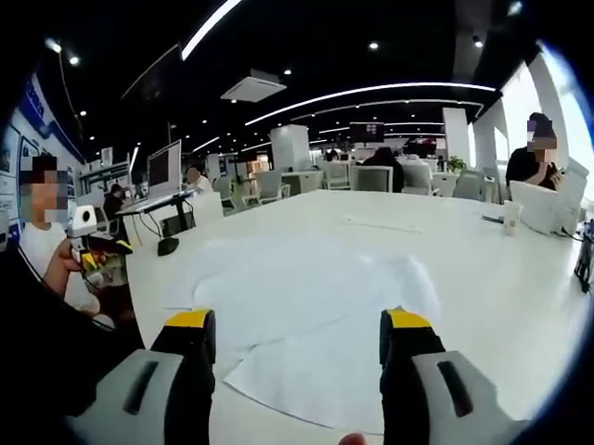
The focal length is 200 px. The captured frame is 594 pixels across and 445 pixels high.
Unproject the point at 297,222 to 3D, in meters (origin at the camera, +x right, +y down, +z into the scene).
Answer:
(0.001, -0.009, 0.644)

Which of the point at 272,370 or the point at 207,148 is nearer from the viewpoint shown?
the point at 272,370

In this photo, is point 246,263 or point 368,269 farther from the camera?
point 246,263

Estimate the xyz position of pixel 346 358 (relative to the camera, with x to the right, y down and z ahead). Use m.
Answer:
(0.050, 0.136, 0.160)

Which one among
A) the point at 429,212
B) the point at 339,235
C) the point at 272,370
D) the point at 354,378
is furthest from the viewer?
the point at 429,212

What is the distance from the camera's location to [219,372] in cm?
14.8

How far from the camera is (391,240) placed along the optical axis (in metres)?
0.421

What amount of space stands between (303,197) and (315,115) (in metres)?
5.232

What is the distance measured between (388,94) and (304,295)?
212.45 inches

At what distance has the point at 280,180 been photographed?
2559 millimetres

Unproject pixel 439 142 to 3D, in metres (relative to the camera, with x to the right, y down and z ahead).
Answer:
(4.524, -2.624, 4.573)

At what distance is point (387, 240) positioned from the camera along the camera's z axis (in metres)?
0.424

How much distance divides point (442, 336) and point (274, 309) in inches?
8.74

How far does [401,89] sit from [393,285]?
16.847 ft

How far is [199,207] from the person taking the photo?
2.008 m

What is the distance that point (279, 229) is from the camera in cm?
58.9

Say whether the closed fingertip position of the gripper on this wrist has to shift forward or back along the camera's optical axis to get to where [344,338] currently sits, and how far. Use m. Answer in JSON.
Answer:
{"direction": "forward", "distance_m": 0.059}

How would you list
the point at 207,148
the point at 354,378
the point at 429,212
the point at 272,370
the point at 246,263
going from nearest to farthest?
the point at 354,378, the point at 272,370, the point at 246,263, the point at 429,212, the point at 207,148

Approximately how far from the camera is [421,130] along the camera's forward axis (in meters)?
4.784

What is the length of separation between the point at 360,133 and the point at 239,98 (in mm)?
2378

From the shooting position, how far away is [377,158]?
2.080m

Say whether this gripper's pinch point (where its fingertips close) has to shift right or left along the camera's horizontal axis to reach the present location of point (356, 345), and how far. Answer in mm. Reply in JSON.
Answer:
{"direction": "right", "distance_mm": 53}

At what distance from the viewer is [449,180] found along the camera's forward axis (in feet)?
7.265

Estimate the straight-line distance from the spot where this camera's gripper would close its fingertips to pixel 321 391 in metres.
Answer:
0.095

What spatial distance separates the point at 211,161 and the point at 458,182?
5610 millimetres

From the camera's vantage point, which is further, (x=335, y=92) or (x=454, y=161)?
(x=335, y=92)

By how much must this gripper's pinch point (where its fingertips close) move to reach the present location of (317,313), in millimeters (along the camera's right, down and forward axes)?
(16, 60, 106)
